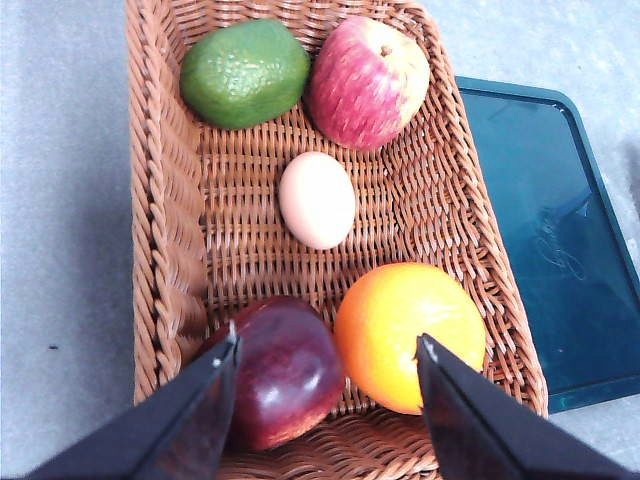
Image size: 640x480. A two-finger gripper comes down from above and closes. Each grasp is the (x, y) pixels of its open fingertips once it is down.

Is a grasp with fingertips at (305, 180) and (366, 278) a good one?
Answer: No

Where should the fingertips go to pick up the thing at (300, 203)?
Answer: [[240, 205], [370, 212]]

